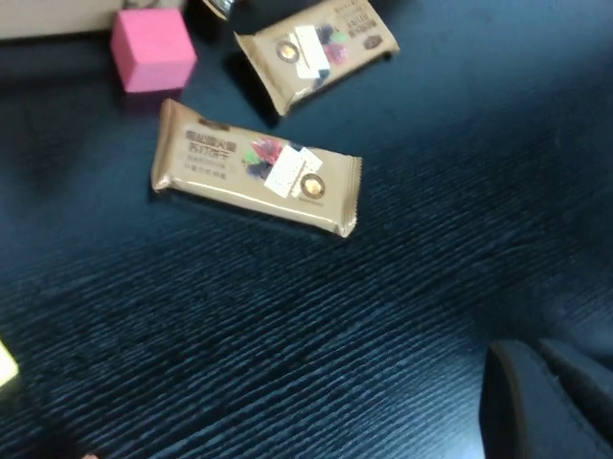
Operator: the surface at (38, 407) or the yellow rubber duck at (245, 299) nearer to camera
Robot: yellow rubber duck not found
Operator: Find a cube and give the pixel.
Robot: (151, 49)
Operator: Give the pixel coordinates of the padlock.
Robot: not in frame
Operator: Locate a black table with one point.
Robot: (288, 335)
Operator: How do the surface at (230, 377) and the surface at (405, 333) compare, which is closer to the camera?
Robot: the surface at (230, 377)
